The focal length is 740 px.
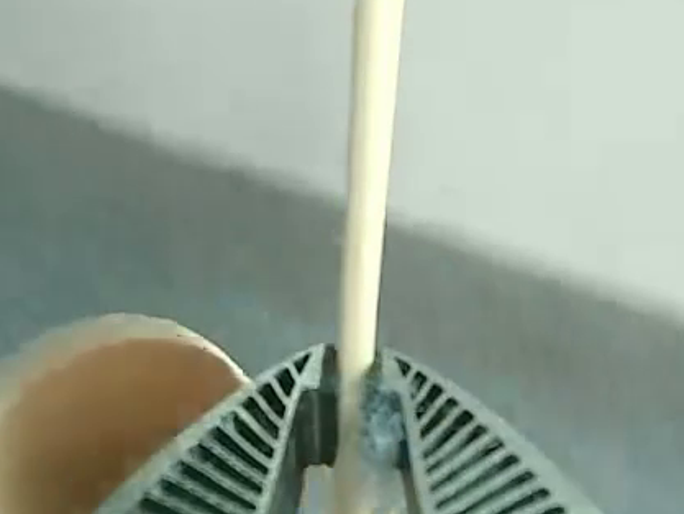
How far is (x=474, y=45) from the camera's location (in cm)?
40.5

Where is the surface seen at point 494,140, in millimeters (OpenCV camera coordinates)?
(93, -71, 441)

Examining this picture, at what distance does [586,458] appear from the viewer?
405 mm

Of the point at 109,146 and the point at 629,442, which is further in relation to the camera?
the point at 109,146

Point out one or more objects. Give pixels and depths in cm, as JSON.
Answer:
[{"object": "pale wall", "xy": [633, 137], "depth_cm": 40.7}]

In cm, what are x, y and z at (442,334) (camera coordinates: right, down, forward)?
(6.2, 4.8, 45.8)

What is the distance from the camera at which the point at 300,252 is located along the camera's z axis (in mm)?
498

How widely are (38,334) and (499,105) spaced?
296 millimetres

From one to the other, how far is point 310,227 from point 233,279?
2.71 inches

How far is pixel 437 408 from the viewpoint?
0.362 feet

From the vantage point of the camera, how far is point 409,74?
43.3 cm

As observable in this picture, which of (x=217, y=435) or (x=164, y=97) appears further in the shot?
(x=164, y=97)

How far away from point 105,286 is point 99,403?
246 millimetres

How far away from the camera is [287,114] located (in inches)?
19.23

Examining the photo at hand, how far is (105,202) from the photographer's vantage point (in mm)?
521

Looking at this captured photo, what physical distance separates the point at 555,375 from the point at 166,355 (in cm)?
28.1

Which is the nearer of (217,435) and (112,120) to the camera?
(217,435)

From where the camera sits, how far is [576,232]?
465 millimetres
